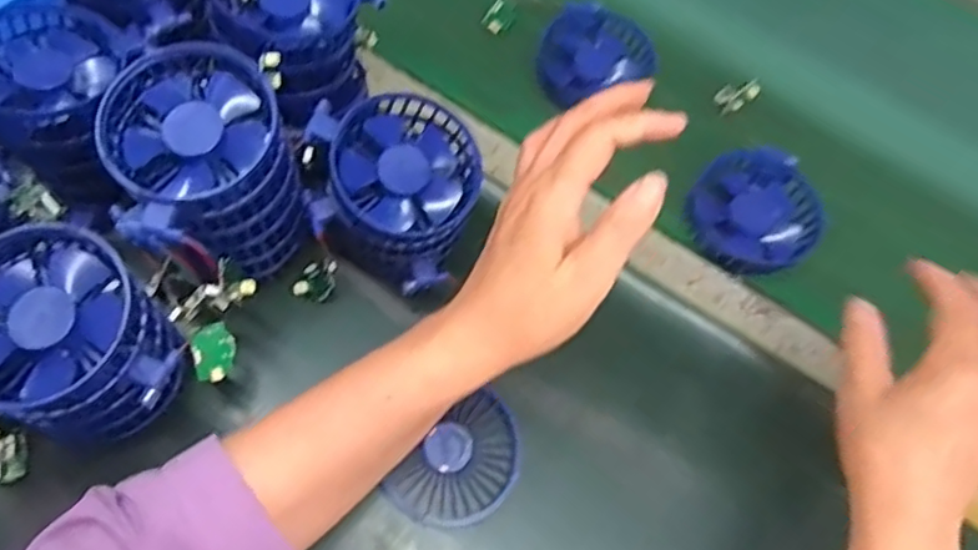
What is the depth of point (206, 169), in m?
0.377
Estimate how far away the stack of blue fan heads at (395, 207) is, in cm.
45.9
